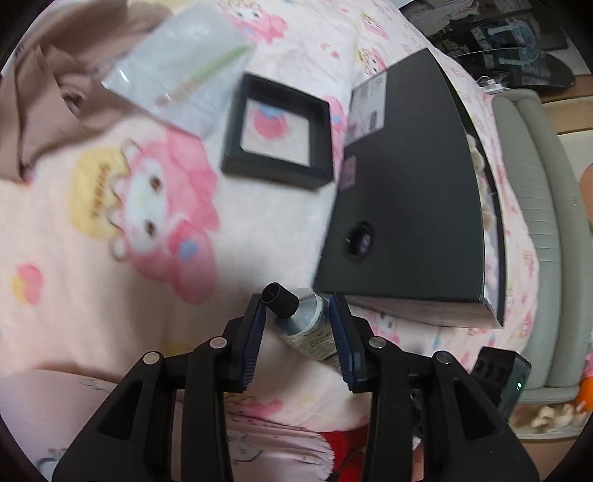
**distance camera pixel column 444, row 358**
60 mm

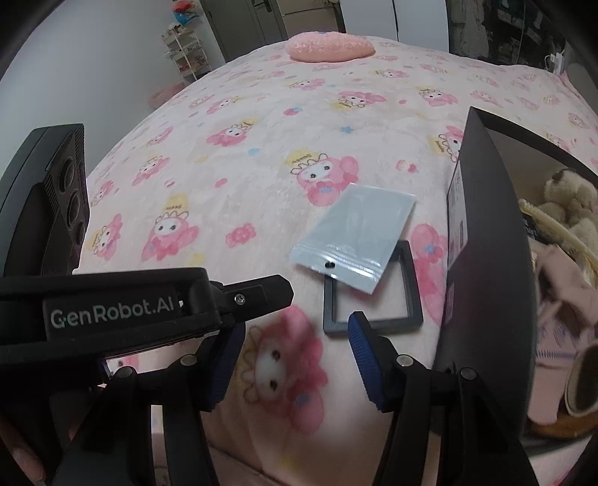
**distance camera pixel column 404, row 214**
185 mm

